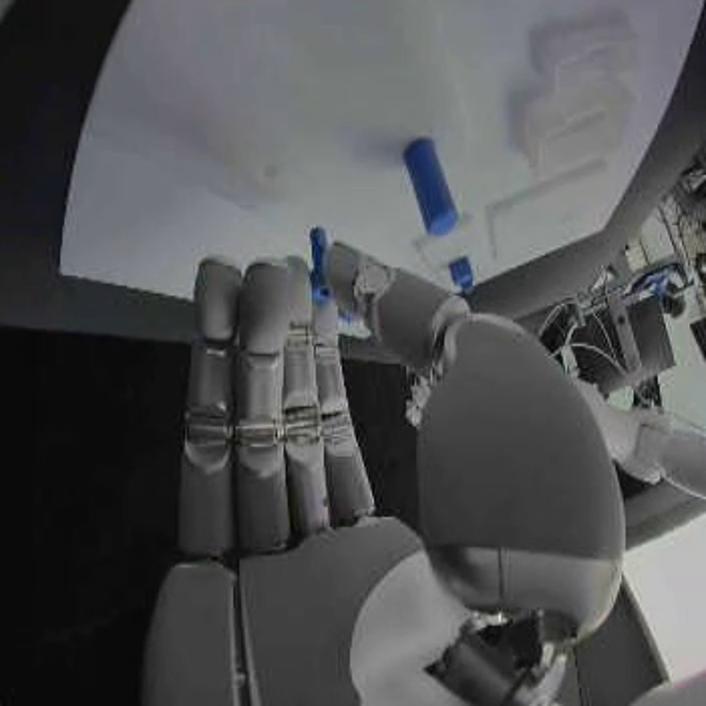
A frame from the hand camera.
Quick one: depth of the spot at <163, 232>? 0.135 metres
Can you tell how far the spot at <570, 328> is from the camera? 0.999 metres
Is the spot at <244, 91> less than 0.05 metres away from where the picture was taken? no
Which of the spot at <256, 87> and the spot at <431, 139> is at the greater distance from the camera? the spot at <431, 139>
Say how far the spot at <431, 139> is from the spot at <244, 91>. 0.091 metres
